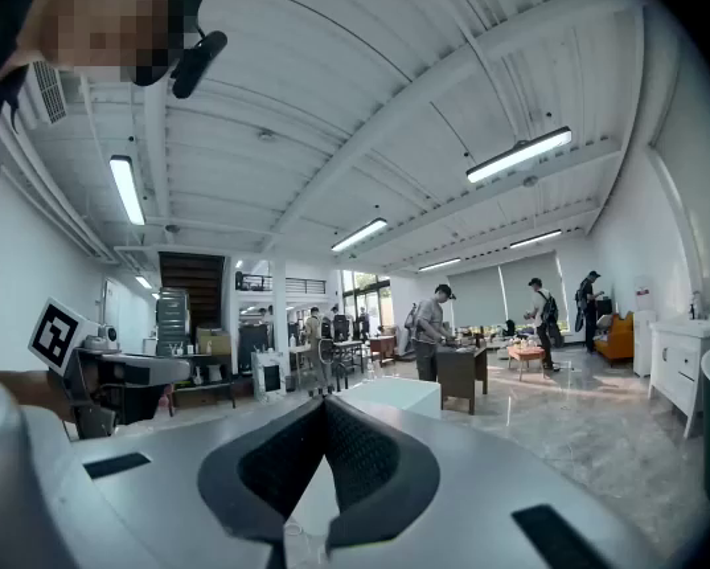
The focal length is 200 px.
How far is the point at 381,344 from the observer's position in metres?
5.100

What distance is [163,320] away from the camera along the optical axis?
239.9 centimetres

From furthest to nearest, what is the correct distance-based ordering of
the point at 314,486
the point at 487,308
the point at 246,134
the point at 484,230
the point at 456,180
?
the point at 487,308 > the point at 484,230 > the point at 456,180 > the point at 246,134 > the point at 314,486

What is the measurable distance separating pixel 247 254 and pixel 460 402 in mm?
4257

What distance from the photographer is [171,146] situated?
1.222m

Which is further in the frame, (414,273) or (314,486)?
(414,273)

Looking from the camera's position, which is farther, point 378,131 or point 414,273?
point 414,273

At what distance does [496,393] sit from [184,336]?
5.000 meters

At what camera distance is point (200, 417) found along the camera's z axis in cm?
190.0

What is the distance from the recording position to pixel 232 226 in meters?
2.475

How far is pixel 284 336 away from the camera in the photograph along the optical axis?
3540 mm

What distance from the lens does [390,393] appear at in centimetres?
158.9

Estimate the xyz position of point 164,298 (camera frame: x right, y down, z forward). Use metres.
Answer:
(-3.202, 0.178, 2.493)

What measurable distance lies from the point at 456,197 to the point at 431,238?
5.214 feet

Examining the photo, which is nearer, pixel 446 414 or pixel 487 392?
pixel 446 414

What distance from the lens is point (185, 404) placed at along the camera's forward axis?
2148 millimetres

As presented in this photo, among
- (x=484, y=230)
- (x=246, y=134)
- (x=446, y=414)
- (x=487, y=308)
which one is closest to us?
(x=246, y=134)

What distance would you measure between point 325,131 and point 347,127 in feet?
0.643

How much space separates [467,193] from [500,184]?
19.43 inches

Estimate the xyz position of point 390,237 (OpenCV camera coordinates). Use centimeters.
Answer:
(67.8, -88.6, 374.7)

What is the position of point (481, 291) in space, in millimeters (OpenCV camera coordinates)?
(3490, 154, 5099)

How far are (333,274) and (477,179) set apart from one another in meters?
4.344

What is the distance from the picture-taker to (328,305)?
216.21 inches
